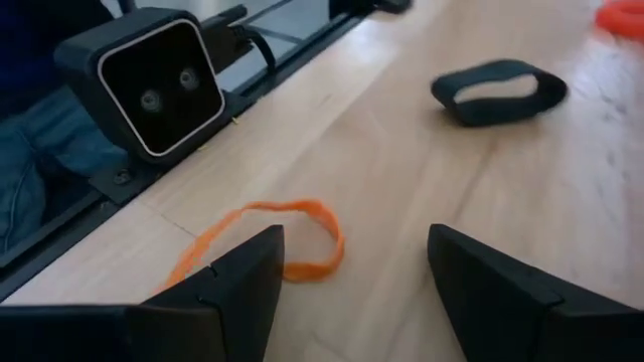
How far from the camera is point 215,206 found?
0.418 ft

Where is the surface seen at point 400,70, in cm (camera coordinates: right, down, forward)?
(4.4, -6.4, 18.7)

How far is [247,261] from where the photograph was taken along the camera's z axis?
77mm

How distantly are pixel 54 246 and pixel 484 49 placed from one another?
23.8cm

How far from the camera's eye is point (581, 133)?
0.145m

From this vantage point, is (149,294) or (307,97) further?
(307,97)

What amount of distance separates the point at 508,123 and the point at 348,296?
0.114 metres

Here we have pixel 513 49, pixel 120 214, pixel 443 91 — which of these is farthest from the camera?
pixel 513 49

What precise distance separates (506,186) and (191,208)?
4.90 inches

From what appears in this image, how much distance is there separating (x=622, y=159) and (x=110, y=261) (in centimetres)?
20.3

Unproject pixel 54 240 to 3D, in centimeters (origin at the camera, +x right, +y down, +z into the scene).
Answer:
(-10.2, 2.2, 12.2)

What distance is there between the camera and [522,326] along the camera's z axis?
0.205 ft

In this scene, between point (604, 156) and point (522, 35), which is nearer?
point (604, 156)

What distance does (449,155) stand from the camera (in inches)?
5.55

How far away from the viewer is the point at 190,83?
13.3 cm

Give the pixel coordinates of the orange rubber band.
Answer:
(324, 267)

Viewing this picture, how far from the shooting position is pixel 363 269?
0.353 ft

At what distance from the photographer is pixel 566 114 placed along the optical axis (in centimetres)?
15.5
